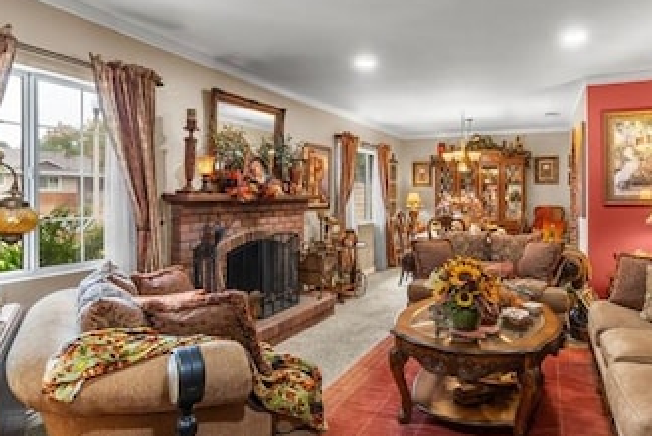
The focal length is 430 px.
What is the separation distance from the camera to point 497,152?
7366mm

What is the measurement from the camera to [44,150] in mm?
3128

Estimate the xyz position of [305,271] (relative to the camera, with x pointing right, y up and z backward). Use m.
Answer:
(-0.18, -0.63, -5.48)

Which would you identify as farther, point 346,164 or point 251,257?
point 346,164

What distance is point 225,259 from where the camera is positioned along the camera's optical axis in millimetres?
4204

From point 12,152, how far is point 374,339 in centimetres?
311

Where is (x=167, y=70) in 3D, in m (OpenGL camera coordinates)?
(-1.26, 1.25, -3.79)

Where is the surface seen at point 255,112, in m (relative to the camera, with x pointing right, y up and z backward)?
(-0.69, 1.14, -4.71)

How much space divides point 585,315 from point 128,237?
4.02 meters

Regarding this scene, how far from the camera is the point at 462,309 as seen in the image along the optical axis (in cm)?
250

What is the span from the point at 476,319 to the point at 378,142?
5.58 meters

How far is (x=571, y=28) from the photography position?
117 inches

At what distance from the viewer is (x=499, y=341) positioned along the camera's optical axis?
2439 millimetres

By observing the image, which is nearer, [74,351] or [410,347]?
[74,351]

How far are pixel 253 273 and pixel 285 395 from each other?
2672 mm

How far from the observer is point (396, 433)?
8.39ft

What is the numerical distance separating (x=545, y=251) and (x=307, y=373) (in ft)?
11.5

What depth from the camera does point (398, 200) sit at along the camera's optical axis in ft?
28.6

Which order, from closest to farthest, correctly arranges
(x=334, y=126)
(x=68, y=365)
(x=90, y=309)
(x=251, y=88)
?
(x=68, y=365)
(x=90, y=309)
(x=251, y=88)
(x=334, y=126)

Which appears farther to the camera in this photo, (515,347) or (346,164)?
(346,164)

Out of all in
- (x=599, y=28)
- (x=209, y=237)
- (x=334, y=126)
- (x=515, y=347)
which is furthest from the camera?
(x=334, y=126)

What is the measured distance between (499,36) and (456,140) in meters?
5.17

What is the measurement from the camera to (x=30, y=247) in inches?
122
